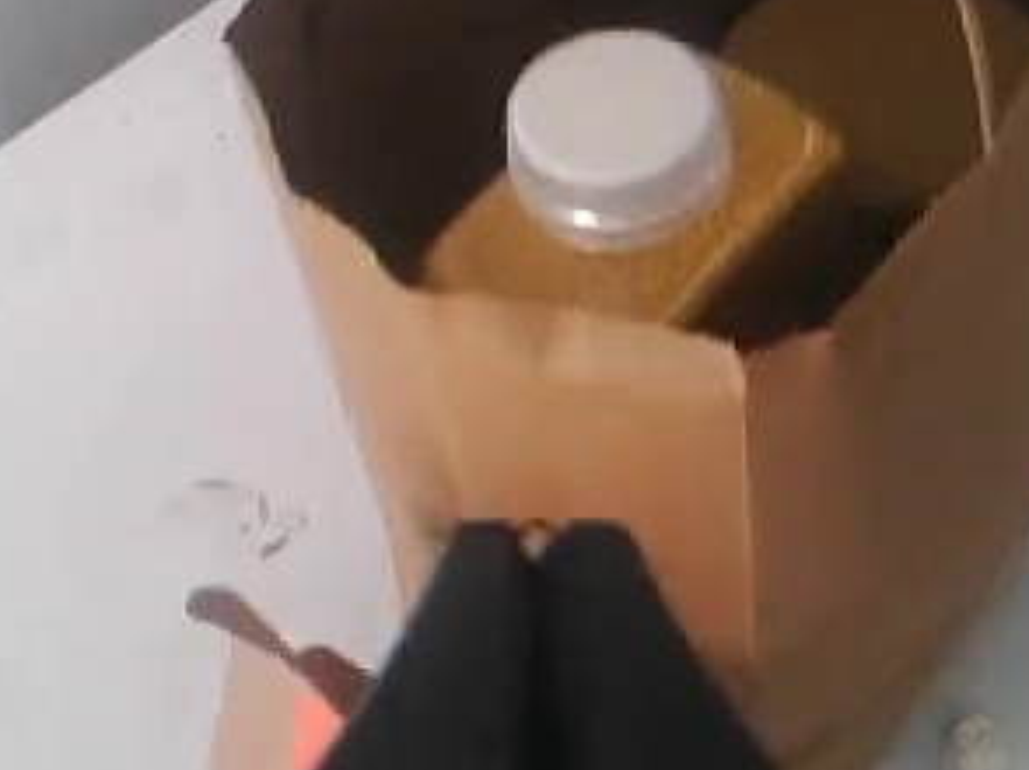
[request] How much jaw opening does the cap at x=614, y=124 require?
A. 1 centimeter
B. 4 centimeters
C. 2 centimeters
[reply] B
[request] What depth would a depth sensor at the camera report for the brown paper bag at x=834, y=491?
A. 69 centimeters
B. 33 centimeters
[reply] B
[request] Compute the depth of the cap at x=614, y=124 in camera coordinates.
A. 31 centimeters
B. 15 centimeters
[reply] A
